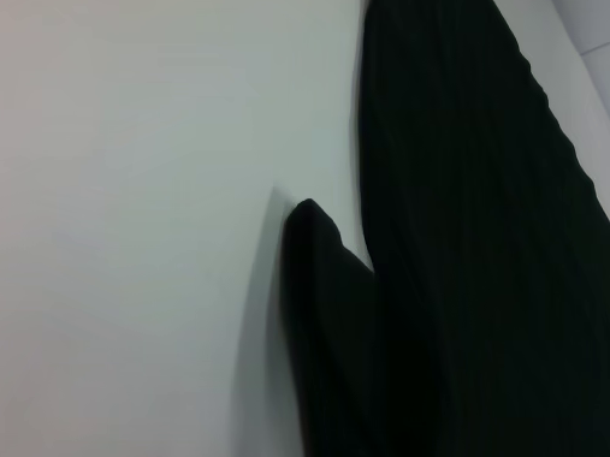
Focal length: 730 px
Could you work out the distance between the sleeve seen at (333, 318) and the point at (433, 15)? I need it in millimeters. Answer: around 279 mm
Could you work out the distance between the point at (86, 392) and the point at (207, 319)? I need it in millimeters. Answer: around 49 mm
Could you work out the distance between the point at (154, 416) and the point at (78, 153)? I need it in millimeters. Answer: around 66 mm
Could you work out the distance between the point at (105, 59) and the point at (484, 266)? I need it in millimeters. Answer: around 274 mm
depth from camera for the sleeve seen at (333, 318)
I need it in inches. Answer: around 9.7 in
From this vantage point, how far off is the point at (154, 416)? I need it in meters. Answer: around 0.170 m
